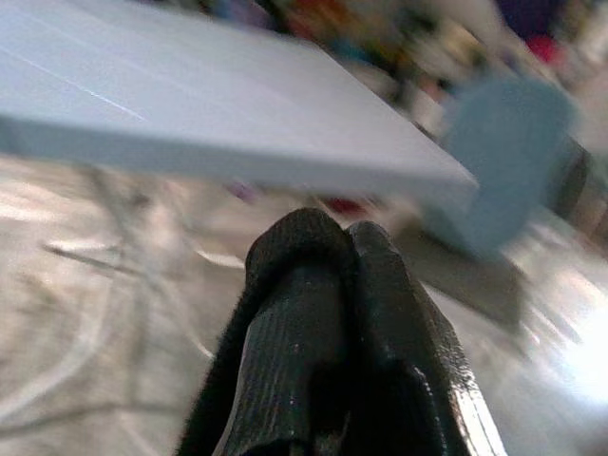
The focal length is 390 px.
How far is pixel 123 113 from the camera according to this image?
360 millimetres

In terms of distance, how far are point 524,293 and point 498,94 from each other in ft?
1.565

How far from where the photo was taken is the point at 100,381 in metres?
0.879

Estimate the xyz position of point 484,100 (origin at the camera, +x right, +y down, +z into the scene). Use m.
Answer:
(0.434, -0.297, 0.912)

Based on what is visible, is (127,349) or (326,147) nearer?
(326,147)

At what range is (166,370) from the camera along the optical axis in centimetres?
93.9

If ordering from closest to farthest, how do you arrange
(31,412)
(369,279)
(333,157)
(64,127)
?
(369,279) → (64,127) → (333,157) → (31,412)

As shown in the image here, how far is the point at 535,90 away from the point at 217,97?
76.7 cm

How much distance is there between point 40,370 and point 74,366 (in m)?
0.066

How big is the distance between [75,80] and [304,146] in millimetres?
247

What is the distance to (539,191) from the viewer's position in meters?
0.882

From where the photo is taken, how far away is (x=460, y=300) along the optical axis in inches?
32.18

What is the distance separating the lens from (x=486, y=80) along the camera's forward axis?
910 millimetres

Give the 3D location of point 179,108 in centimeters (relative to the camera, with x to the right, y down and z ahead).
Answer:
(-13.0, -12.3, 40.6)

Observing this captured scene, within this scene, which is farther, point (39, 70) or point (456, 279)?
point (456, 279)

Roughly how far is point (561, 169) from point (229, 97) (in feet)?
2.762

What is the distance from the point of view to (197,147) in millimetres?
351

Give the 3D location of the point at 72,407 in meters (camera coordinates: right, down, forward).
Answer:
(-0.493, 0.391, 0.829)

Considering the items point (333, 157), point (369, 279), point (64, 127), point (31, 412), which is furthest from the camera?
point (31, 412)

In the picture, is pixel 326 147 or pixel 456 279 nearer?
pixel 326 147

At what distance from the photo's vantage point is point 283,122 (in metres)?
0.459

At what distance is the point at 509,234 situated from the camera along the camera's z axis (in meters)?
0.916

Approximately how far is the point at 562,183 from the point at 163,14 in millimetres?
1027
